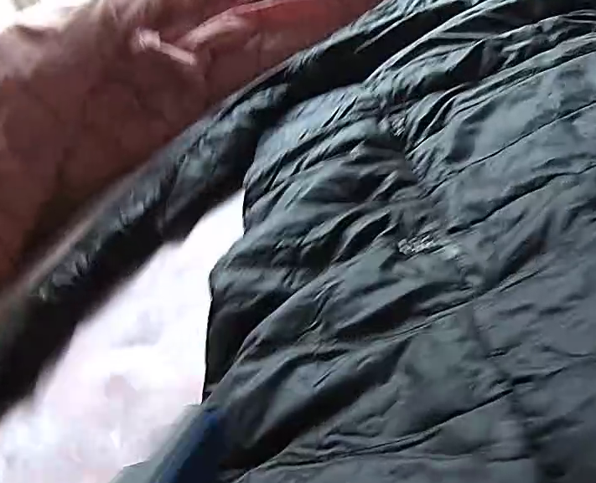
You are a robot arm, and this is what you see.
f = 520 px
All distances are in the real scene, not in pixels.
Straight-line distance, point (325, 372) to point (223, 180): 23 centimetres.
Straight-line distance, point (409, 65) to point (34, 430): 32 centimetres.
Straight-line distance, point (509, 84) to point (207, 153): 22 centimetres.
